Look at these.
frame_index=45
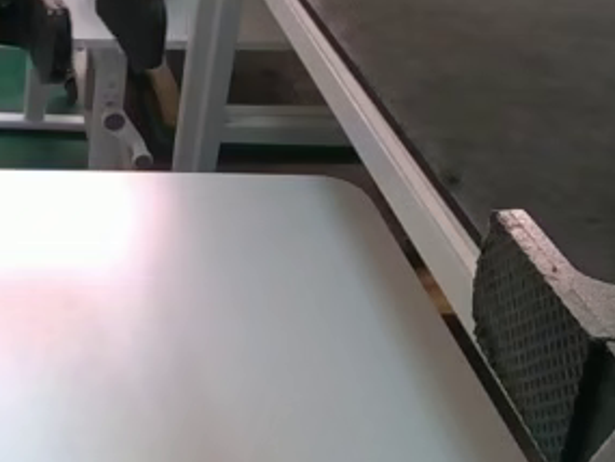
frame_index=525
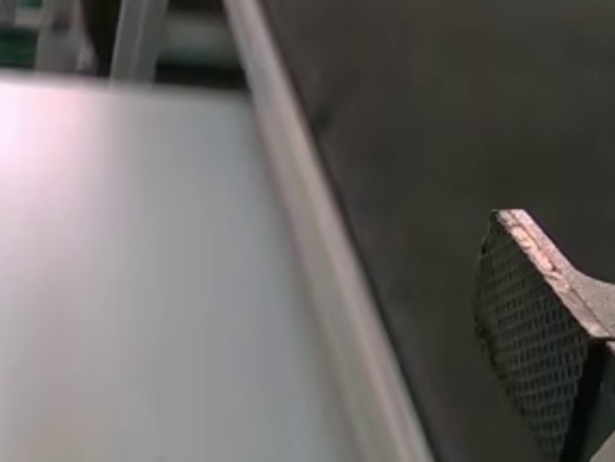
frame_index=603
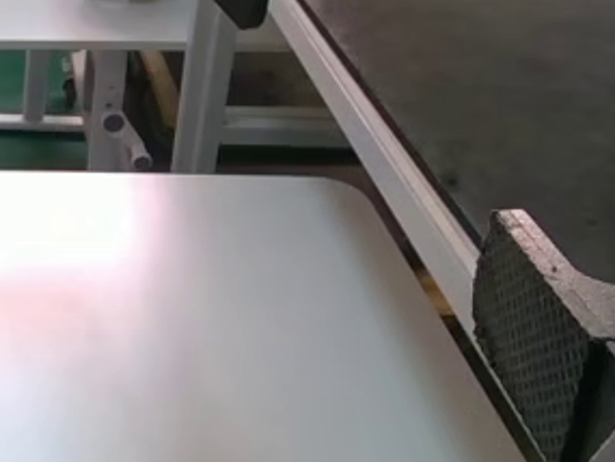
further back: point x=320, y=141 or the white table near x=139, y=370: point x=320, y=141
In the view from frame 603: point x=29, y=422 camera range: 66.1 centimeters
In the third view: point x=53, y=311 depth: 76.2 centimeters
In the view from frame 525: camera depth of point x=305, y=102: 53.2 centimeters
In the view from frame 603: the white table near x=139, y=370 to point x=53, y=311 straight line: 9.7 centimeters
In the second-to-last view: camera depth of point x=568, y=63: 64.0 centimeters
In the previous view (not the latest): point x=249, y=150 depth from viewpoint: 83.5 centimeters
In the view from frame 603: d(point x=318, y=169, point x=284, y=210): 37.2 centimeters
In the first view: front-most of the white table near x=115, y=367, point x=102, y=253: the white table near x=115, y=367
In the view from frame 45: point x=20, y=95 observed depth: 247.8 centimeters
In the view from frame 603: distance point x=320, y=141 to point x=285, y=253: 43.3 centimeters
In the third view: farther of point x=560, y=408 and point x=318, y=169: point x=318, y=169
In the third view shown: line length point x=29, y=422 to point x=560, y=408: 58.9 centimeters
